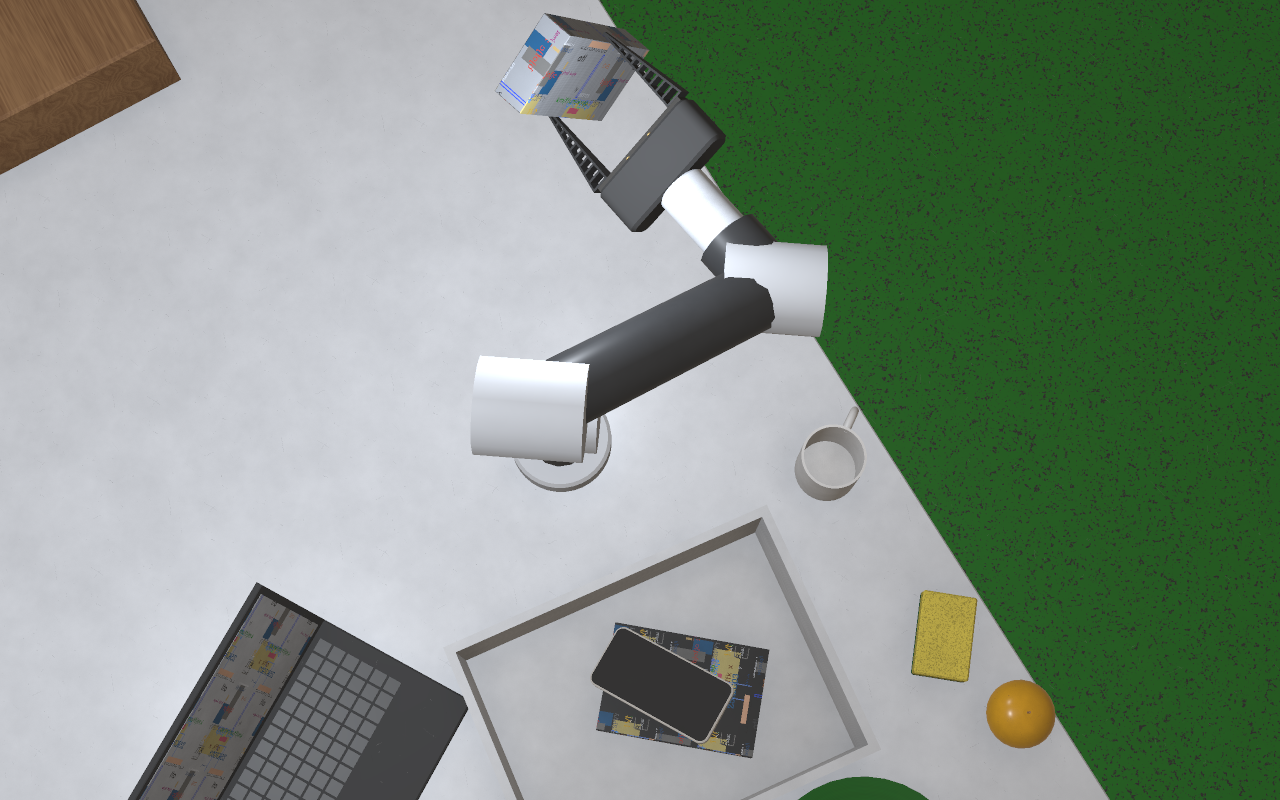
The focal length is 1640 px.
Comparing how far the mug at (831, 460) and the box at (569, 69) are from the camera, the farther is the mug.
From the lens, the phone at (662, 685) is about 1.88 metres away.
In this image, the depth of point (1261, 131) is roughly 3.05 metres.
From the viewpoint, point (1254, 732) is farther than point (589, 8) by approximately 0.65 metres.
